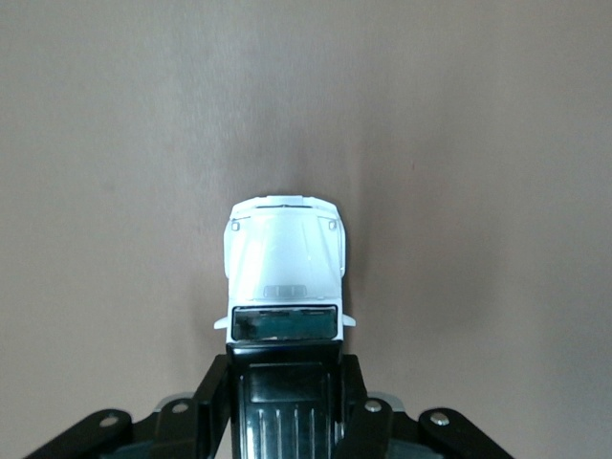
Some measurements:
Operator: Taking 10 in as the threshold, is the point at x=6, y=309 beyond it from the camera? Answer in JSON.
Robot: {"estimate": false}
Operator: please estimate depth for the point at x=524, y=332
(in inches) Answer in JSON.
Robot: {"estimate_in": 7.2}
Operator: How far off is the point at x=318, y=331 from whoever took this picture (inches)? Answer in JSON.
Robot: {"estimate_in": 5.5}
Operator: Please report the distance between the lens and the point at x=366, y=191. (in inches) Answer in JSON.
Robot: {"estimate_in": 6.7}
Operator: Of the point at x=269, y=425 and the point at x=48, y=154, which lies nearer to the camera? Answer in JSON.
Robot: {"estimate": "point at x=269, y=425"}
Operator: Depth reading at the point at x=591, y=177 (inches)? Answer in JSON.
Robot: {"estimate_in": 6.8}
